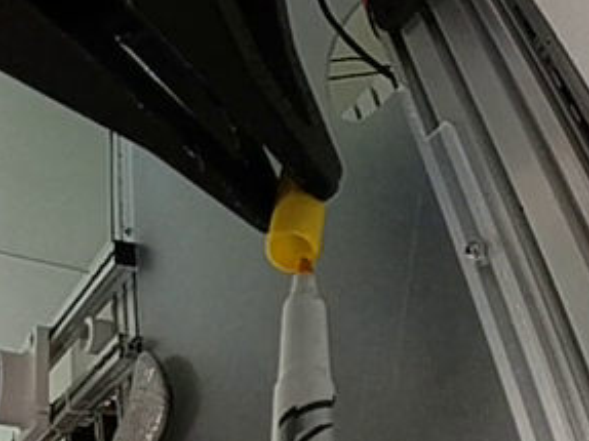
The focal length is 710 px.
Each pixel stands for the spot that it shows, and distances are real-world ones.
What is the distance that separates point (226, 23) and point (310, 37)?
1.535 feet

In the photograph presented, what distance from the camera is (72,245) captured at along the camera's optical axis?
1.692m

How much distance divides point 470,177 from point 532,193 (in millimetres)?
48

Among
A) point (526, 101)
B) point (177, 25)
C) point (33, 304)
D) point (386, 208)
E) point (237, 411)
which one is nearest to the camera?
point (177, 25)

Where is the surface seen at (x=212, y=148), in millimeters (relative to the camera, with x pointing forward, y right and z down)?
(149, -17, -15)

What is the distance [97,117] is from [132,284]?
0.659 m

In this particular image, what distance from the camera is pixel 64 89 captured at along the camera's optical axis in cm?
13.7

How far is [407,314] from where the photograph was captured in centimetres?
42.1

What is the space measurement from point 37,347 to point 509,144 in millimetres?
775

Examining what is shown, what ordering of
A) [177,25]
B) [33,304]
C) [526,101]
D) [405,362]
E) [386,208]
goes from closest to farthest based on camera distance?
[177,25], [526,101], [405,362], [386,208], [33,304]

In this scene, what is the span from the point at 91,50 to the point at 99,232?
5.257ft

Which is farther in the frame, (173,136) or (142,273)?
(142,273)

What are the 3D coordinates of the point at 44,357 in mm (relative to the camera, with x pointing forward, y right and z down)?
(936, -347, 197)

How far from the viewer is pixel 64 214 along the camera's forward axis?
1.597 m

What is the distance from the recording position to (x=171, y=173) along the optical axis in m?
0.755

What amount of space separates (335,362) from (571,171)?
20.6cm

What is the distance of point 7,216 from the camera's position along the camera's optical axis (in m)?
1.555

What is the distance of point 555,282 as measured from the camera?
1.102ft

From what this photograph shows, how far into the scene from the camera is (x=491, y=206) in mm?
379

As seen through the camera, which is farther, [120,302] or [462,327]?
[120,302]

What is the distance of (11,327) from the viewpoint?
1896 mm

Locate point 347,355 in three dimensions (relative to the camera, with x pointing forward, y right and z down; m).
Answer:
(0.458, 0.035, 0.089)

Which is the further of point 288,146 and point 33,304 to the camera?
point 33,304
